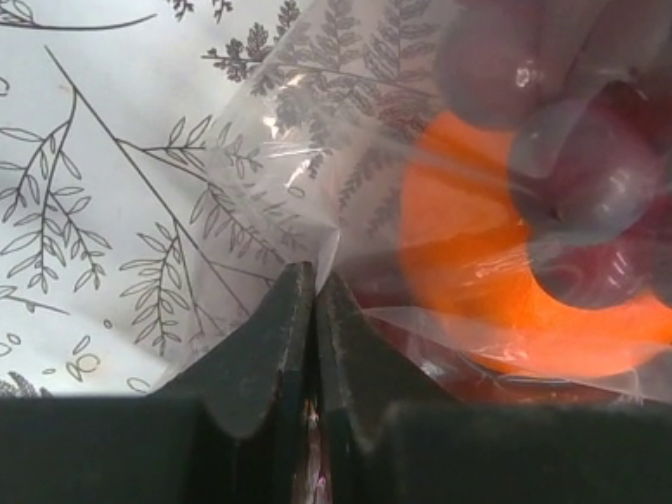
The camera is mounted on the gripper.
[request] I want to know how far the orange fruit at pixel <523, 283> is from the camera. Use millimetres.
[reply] 137mm
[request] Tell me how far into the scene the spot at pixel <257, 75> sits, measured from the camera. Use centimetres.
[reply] 14.7cm
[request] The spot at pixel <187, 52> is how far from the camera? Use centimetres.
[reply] 14.0cm
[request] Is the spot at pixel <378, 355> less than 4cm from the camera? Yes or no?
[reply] No
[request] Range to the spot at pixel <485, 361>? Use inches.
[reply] 5.7in
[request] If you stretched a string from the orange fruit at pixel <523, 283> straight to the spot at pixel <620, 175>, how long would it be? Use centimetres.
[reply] 2.9cm
